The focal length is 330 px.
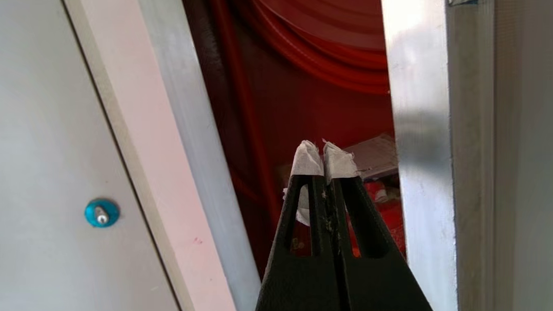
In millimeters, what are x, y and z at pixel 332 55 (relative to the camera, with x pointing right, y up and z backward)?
(73, 133, -440)

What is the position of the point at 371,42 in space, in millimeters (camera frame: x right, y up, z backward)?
(113, 135, -393)

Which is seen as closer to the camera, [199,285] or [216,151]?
[216,151]

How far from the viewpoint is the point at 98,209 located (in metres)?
0.539

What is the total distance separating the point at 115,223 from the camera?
0.555 metres

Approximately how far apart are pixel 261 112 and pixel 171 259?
30.7 cm

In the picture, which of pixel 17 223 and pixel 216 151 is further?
pixel 17 223

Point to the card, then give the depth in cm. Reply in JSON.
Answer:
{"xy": [374, 158], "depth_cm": 46.1}

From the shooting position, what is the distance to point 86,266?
0.558 meters

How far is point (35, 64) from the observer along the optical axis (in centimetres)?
48.3

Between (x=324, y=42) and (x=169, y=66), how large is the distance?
204 millimetres

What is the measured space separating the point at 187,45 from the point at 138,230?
0.374m

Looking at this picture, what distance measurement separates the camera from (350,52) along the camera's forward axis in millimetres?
423

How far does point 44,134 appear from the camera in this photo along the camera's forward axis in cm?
50.4

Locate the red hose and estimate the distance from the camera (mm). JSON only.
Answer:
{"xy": [323, 48], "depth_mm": 433}

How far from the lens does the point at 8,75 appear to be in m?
0.479

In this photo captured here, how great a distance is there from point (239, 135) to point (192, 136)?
0.458ft

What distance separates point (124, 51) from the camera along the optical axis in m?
0.474
